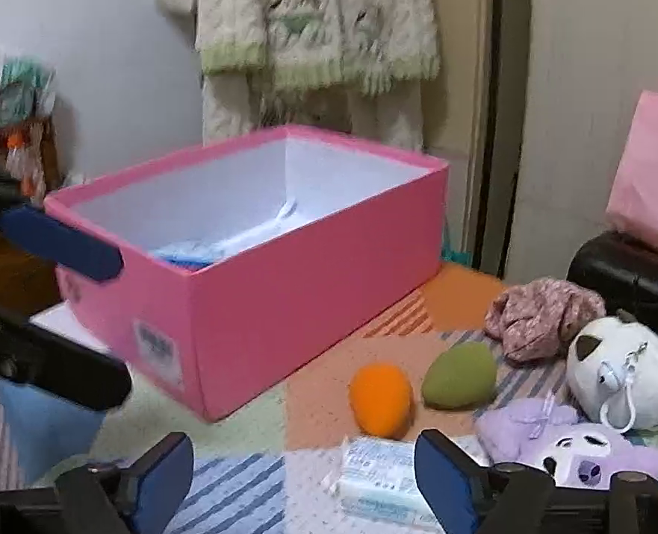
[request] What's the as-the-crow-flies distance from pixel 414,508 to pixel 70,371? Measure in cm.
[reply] 19.5
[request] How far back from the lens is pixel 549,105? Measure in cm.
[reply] 105.2
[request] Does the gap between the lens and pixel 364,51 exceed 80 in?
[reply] No.
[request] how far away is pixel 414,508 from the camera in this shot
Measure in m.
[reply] 0.267
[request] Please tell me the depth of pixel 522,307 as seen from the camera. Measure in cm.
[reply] 40.9
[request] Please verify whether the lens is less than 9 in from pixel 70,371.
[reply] Yes.
